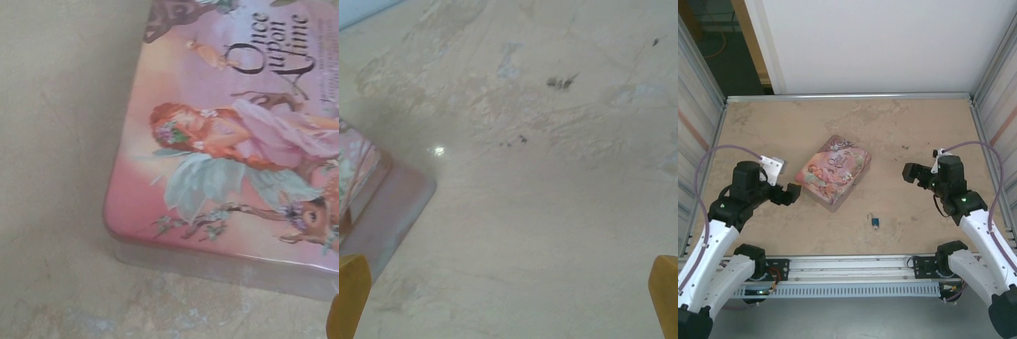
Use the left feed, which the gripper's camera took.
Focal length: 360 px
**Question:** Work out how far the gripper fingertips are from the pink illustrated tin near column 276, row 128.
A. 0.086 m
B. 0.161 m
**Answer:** B

